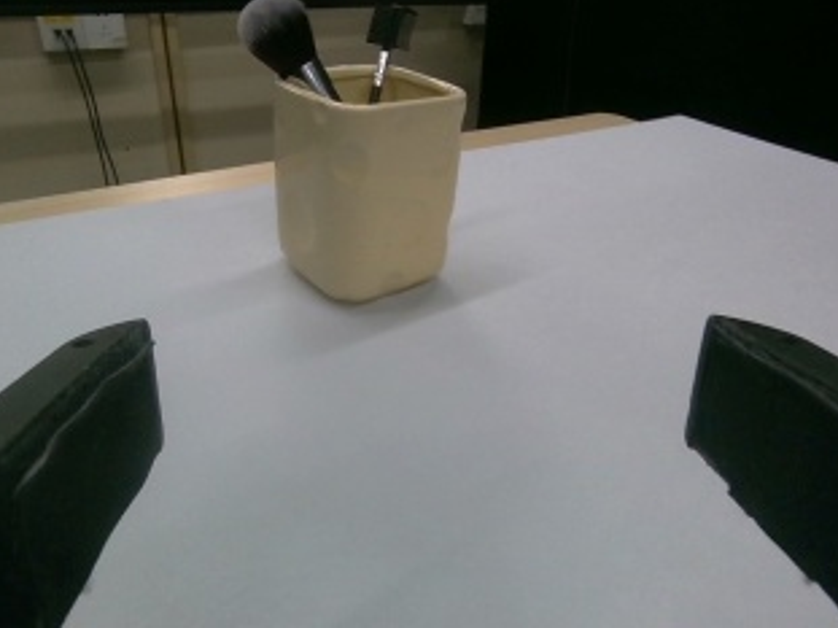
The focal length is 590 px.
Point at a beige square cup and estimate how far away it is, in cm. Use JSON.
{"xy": [365, 154], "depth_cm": 27.0}
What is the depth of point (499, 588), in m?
0.19
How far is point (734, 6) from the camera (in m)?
1.07
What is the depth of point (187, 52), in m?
1.41
